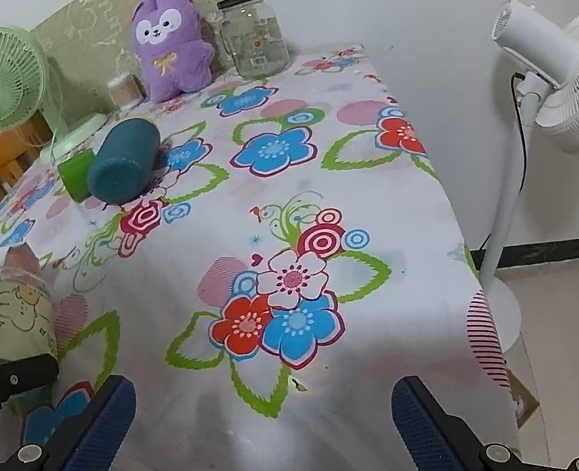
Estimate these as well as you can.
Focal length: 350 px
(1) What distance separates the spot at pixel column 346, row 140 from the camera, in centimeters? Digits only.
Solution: 30.2
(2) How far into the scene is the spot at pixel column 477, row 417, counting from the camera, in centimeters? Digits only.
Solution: 11.7
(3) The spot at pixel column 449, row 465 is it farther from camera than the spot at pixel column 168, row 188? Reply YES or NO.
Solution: NO
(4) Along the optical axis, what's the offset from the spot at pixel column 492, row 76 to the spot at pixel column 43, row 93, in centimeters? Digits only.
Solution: -11.8
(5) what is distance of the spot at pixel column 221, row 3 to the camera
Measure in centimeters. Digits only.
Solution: 44.2
